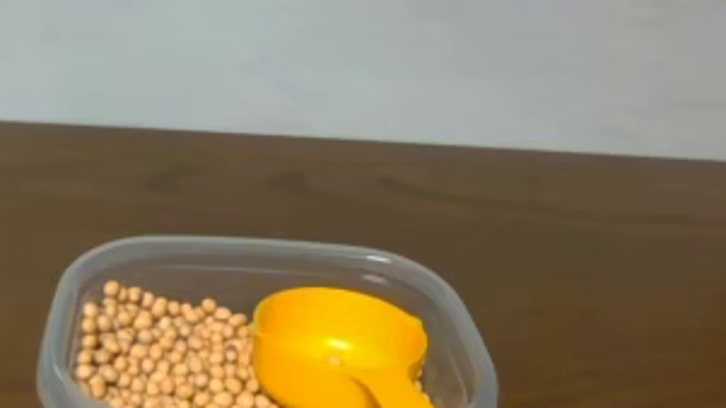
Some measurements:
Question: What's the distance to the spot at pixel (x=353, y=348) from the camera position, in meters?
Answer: 0.281

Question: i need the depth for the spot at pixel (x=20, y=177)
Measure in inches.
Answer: 19.7

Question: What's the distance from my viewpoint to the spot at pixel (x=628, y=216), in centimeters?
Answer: 61.4

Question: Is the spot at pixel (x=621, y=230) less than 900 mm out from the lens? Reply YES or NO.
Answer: YES

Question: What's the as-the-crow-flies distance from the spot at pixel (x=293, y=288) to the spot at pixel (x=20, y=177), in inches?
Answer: 10.5

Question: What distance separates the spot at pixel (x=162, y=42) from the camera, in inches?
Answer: 22.7

